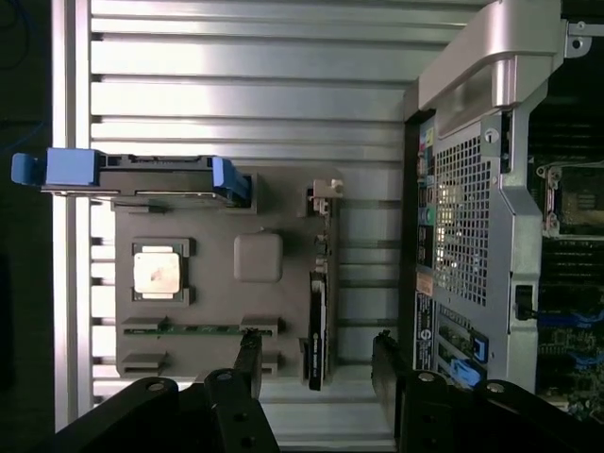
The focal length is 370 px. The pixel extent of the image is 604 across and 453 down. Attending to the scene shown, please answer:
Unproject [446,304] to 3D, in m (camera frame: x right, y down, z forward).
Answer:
(0.114, 0.058, 0.291)

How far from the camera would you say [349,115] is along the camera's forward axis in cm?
36.9

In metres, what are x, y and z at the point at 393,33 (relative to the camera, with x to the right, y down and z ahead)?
(0.091, -0.197, 0.367)

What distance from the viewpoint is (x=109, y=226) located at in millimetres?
365

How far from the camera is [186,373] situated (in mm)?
365

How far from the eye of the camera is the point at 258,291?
0.37 meters

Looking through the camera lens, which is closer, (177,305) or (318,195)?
(318,195)

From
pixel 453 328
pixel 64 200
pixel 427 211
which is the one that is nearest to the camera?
pixel 453 328

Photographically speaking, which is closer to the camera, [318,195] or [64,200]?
[318,195]

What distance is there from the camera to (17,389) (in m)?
1.22

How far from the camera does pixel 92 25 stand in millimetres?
359

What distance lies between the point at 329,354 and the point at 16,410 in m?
1.38

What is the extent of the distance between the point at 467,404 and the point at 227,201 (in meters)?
0.21

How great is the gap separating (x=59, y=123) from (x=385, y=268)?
1.158 feet

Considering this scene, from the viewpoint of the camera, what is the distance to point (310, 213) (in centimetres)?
34.0

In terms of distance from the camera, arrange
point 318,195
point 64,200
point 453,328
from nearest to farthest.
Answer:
point 318,195 < point 453,328 < point 64,200

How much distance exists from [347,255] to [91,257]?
25.6 cm

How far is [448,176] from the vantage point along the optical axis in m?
0.29

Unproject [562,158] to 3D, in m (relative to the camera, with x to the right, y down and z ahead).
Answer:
(0.252, -0.070, 0.355)

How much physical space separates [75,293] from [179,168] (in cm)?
24.3

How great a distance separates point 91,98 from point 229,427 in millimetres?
384

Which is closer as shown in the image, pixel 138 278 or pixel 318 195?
pixel 318 195

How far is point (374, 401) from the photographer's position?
379 millimetres
